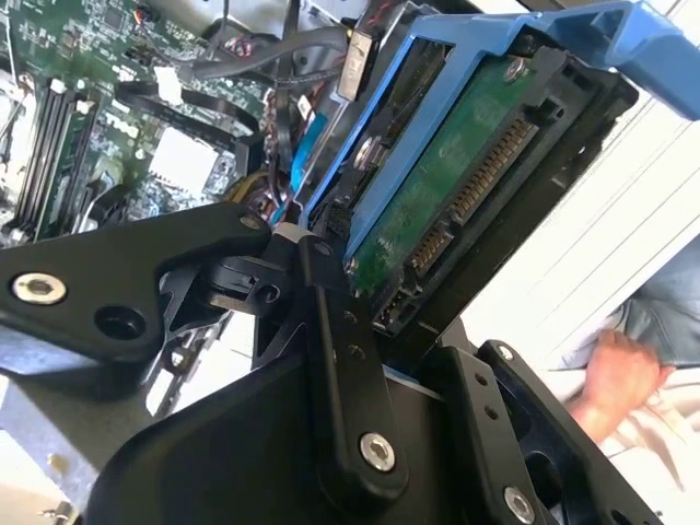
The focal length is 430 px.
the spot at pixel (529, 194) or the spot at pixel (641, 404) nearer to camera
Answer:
spot at pixel (529, 194)
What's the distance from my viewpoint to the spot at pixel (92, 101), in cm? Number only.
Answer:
33.6
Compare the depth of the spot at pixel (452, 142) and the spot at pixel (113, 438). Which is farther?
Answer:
spot at pixel (452, 142)
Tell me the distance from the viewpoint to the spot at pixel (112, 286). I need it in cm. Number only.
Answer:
7.0
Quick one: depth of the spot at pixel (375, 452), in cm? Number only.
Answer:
6.4
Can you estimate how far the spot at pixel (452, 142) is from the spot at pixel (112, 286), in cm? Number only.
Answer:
8.1
